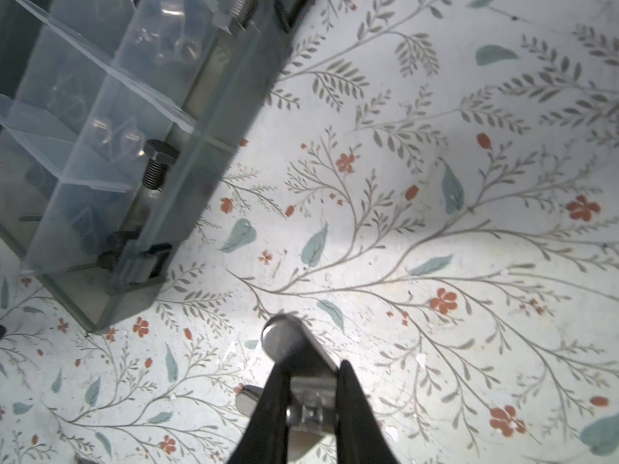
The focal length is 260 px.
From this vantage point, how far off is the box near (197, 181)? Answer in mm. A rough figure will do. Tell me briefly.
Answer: Roughly 176 mm from the viewpoint.
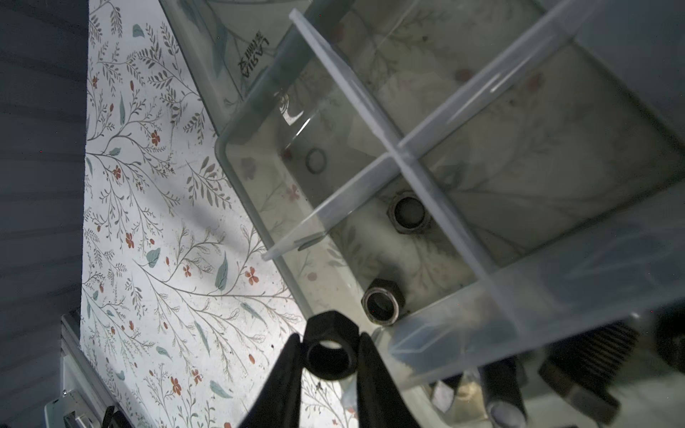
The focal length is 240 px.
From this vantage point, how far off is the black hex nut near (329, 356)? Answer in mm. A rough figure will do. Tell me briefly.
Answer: Roughly 93 mm from the viewpoint.
